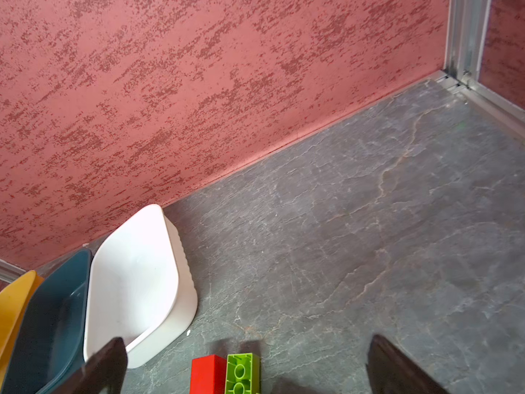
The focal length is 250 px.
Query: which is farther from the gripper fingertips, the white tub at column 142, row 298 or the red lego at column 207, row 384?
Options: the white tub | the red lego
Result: the white tub
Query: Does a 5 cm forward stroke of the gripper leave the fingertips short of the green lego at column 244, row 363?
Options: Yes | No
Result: Yes
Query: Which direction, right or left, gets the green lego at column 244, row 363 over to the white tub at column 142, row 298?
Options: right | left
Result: left
